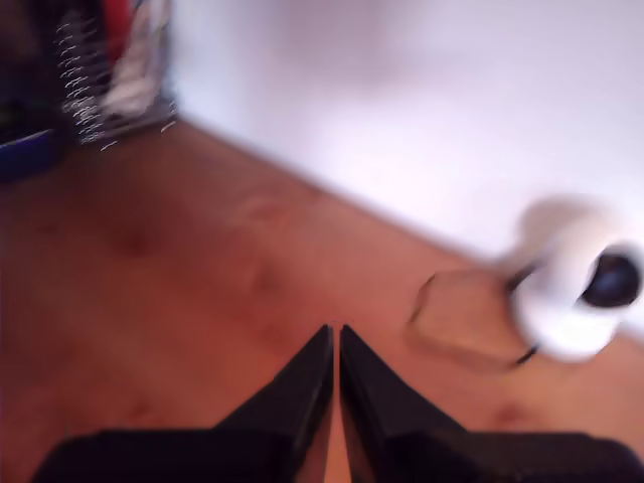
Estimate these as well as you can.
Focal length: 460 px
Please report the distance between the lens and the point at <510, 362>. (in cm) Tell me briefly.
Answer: Maybe 41.0 centimetres.
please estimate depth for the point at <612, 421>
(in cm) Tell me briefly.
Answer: Close to 37.2 centimetres.
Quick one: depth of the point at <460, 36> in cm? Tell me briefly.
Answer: Maybe 39.3 centimetres.
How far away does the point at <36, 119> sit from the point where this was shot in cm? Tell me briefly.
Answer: Approximately 57.3 centimetres.
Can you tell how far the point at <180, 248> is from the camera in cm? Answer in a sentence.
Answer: I'd say 48.8 centimetres.
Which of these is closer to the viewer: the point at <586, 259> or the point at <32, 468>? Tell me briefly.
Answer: The point at <32, 468>.
